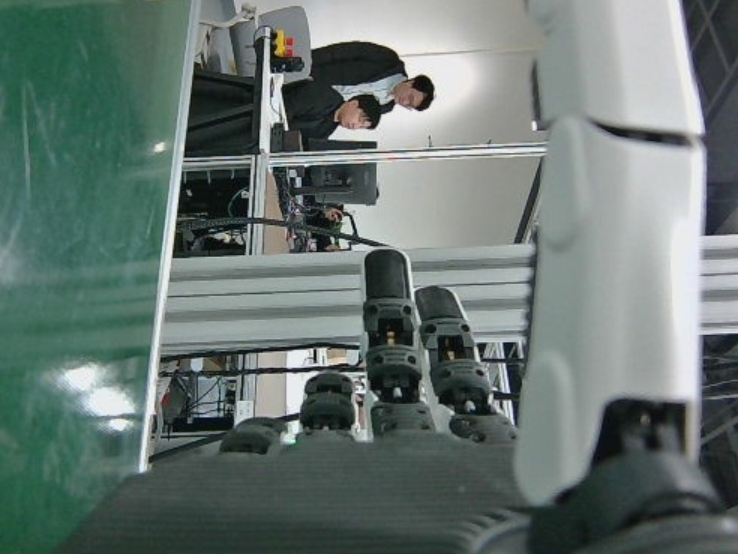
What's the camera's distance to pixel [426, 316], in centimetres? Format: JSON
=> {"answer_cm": 23.9}
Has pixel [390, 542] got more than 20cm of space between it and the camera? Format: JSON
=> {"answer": false}
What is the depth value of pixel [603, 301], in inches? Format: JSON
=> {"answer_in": 2.7}
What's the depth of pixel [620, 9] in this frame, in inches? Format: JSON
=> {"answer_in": 2.9}
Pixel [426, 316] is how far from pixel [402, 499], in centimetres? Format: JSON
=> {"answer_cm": 15.5}
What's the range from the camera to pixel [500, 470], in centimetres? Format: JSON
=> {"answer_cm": 9.1}
